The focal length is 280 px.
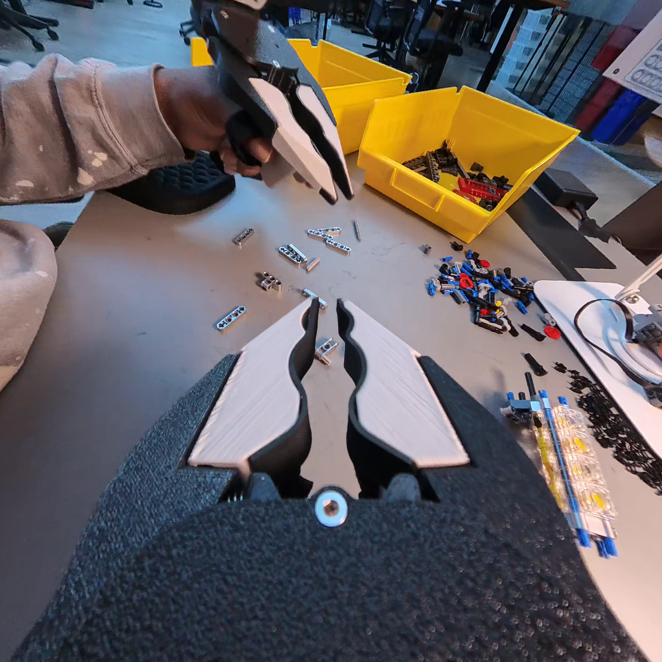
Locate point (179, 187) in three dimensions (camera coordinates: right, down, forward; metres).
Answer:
(-0.173, -0.164, 0.317)

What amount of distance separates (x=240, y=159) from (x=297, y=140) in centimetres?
7.5

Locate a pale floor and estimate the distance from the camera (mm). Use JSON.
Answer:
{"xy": [118, 32], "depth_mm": 2887}

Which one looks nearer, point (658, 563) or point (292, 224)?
point (658, 563)

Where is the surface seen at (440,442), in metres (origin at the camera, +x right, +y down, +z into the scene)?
(0.027, 0.027, 0.068)

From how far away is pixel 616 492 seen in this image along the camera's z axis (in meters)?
0.209

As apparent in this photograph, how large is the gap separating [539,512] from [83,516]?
212 mm

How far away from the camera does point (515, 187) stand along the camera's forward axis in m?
0.308

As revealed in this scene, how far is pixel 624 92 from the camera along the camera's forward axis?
3314 millimetres

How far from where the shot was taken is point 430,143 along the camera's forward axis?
1.699ft

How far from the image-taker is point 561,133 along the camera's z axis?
0.455m

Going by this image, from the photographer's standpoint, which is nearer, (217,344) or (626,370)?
(217,344)

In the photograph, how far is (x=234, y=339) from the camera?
0.766ft

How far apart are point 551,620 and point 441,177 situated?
1.880 feet

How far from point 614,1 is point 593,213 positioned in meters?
3.229

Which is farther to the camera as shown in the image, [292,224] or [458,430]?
[292,224]

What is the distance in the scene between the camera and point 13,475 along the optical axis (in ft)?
0.515

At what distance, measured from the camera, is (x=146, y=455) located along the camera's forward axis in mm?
65
